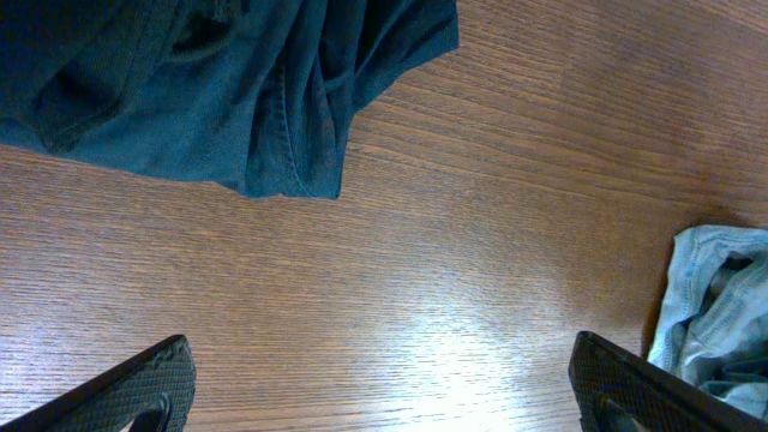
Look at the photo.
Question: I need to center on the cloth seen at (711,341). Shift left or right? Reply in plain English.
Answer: Going by the photo, right.

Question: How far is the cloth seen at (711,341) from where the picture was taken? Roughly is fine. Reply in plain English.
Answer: I'd estimate 27 cm.

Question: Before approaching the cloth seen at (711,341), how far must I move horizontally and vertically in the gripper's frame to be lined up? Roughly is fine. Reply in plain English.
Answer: Move 23 cm to the right and 12 cm down.

